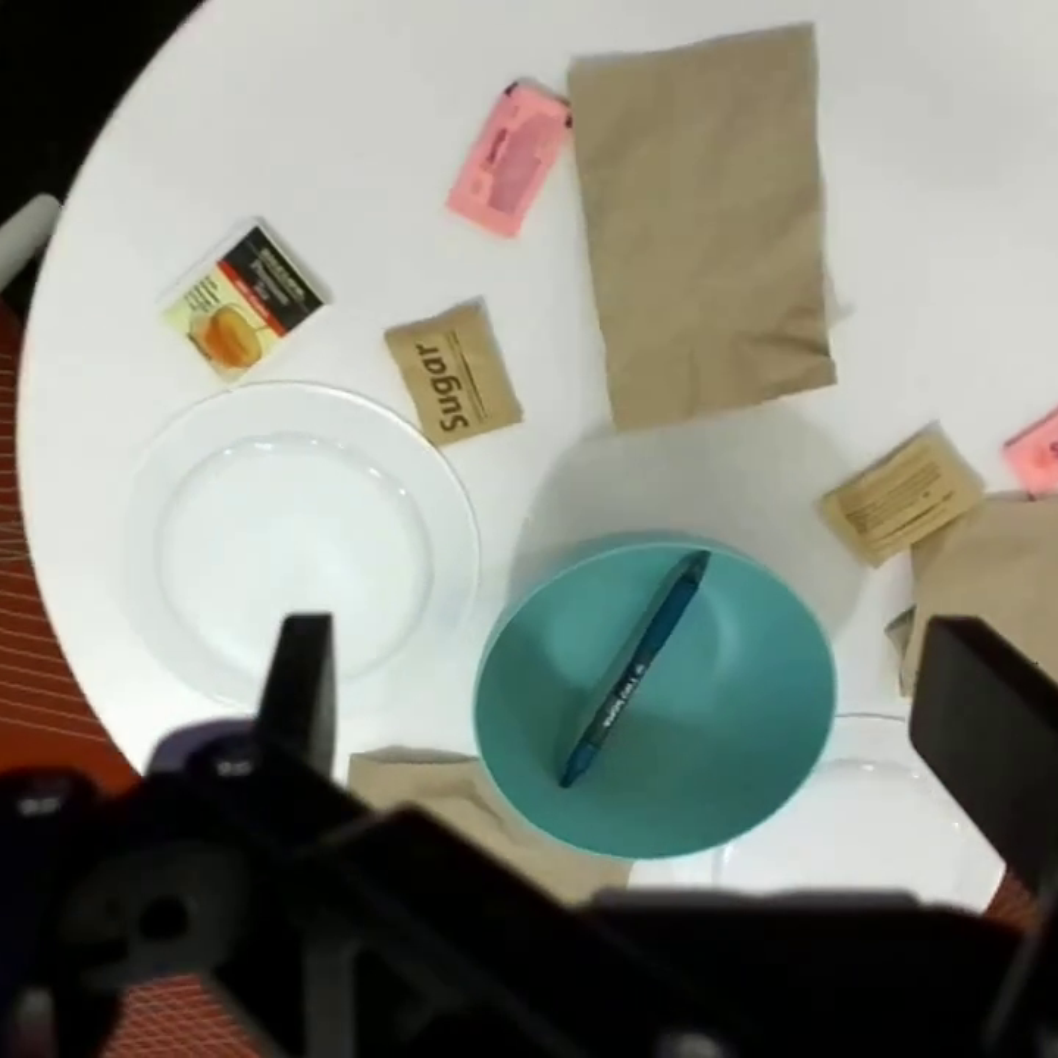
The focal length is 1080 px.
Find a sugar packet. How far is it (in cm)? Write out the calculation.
Location: (453, 375)
Edge pixels: (432, 318), (475, 437)
Apparent size = √((475 - 432)² + (437 - 318)²) = 127 px
Physical size ≈ 6.1 cm
Distance from the camera = focal length × physical size / apparent size = 1080 × 6.1 / 127 = 51.9 cm
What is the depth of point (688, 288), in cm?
49.1
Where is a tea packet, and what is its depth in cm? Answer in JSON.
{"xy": [243, 300], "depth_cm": 50.1}
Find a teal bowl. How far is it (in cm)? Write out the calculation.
Location: (745, 735)
Edge pixels: (529, 825), (777, 577)
Apparent size = √((777 - 529)² + (825 - 577)²) = 351 px
Physical size ≈ 16.7 cm
Distance from the camera = focal length × physical size / apparent size = 1080 × 16.7 / 351 = 51.4 cm
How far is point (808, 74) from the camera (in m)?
0.461
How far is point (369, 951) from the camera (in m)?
0.090
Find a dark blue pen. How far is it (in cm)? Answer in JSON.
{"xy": [632, 667], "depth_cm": 53.6}
